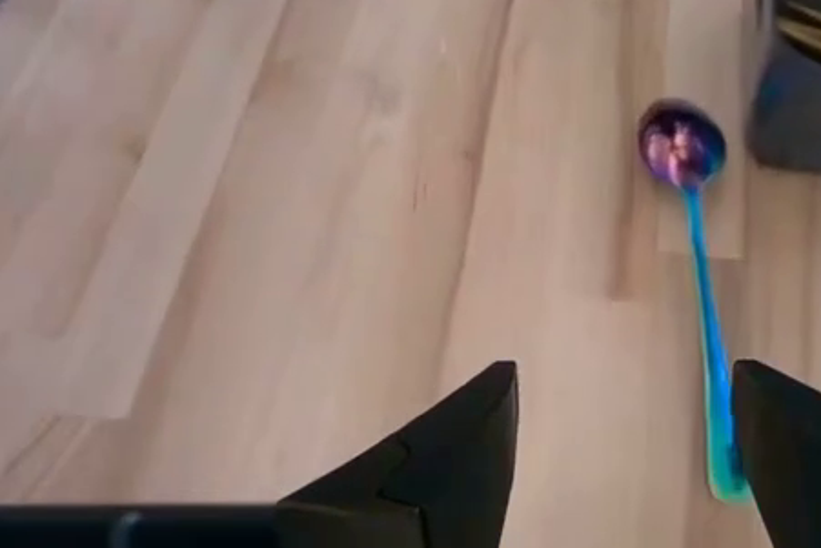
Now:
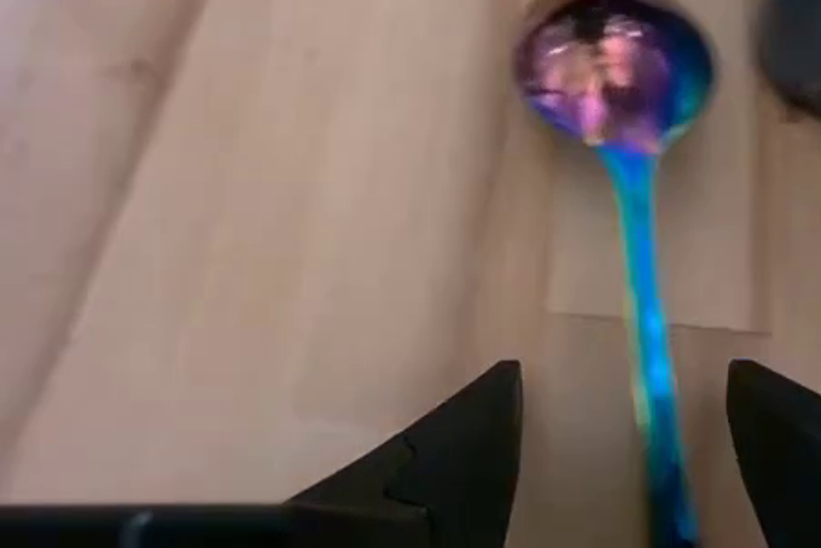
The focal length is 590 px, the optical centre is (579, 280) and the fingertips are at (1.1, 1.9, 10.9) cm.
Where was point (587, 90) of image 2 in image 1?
[668, 158]
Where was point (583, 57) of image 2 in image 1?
[666, 142]
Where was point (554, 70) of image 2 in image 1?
[653, 148]
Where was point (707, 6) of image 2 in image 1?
[721, 115]
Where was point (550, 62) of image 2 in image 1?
[651, 144]
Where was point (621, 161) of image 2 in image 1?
[686, 191]
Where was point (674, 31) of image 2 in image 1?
[706, 129]
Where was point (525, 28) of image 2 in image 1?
[639, 127]
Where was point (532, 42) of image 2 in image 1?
[643, 135]
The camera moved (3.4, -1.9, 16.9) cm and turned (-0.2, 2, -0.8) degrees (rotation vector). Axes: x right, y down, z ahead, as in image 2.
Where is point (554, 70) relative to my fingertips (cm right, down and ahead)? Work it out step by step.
Same point in image 1: (653, 148)
Lens distortion: small
With the camera's turn undone = (653, 148) rotated by (0.2, -2, 0.8) degrees = (634, 147)
Shift in x = 634 - 554 = 80 px
Pixels from centre = 634 - 579 = 55 px
Depth = (focal length · move right - pixels from centre · move ahead) / shift = (590 · 3.4 - 55 · 16.9) / 80 = (2006 - 929.5) / 80 = 1076.5 / 80 = 13.5 cm
Right of the camera = (x - centre x) · depth / focal length = (554 - 579) · 13.5 / 590 = -0.6 cm
Down from the camera = (y - centre y) · depth / focal length = (70 - 280) · 13.5 / 590 = -4.8 cm
From the fingertips = (right, down, depth) - fingertips = (-0.6, -4.8, 13.5) - (1.1, 1.9, 10.9) = (-1.7, -6.7, 2.6) cm
Would the fingertips close on that exact spot? no
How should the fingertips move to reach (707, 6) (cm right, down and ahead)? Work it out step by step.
Same point in image 1: (721, 115)
Lens distortion: small
With the camera's turn undone = (721, 115) rotated by (0.2, -2, 0.8) degrees = (702, 116)
Shift in y = 116 - 6 = 110 px
Pixels from centre = 116 - 280 = -164 px
Depth = (focal length · move down - pixels from centre · move ahead) / shift = (590 · (-1.9) - (-164) · 16.9) / 110 = (-1121 - (-2771.6)) / 110 = 1650.6 / 110 = 15.0 cm
Right of the camera = (x - centre x) · depth / focal length = (707 - 579) · 15.0 / 590 = 3.3 cm
Down from the camera = (y - centre y) · depth / focal length = (6 - 280) · 15.0 / 590 = -7.0 cm
From the fingertips = (right, down, depth) - fingertips = (3.3, -7.0, 15.0) - (1.1, 1.9, 10.9) = (2.2, -8.9, 4.1) cm
Would the fingertips close on that exact spot? no
